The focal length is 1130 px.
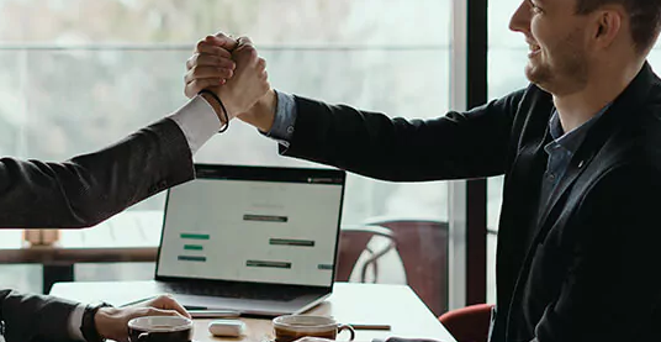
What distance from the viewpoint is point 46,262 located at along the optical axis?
326 centimetres

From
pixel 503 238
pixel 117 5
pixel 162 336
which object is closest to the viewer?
pixel 162 336

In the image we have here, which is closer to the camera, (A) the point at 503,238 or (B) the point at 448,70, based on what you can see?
(A) the point at 503,238

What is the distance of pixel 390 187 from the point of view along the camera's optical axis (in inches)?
146

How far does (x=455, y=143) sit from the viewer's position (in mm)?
2354

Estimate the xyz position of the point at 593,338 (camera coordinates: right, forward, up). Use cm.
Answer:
(36, 159, -23)

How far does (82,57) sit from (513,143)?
69.6 inches

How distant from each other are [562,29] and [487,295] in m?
1.87

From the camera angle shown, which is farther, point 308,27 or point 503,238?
point 308,27

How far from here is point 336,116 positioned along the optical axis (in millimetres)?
2308

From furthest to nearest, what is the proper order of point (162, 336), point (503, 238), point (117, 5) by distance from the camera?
point (117, 5) → point (503, 238) → point (162, 336)

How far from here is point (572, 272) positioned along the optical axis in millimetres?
1641

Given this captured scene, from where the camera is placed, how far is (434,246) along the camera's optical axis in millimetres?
3720

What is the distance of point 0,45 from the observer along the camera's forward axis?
348 cm

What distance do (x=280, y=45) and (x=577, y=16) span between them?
5.95ft

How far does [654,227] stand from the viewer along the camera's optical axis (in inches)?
64.0

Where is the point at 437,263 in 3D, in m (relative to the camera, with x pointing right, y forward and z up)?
(0.35, 3.72, -0.30)

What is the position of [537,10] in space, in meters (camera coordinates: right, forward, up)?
(0.35, 1.93, 0.27)

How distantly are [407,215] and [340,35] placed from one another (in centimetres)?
63

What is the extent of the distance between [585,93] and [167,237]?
0.94m

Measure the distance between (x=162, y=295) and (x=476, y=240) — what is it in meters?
1.76

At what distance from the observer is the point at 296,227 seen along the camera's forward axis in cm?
234

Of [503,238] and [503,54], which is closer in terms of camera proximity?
[503,238]
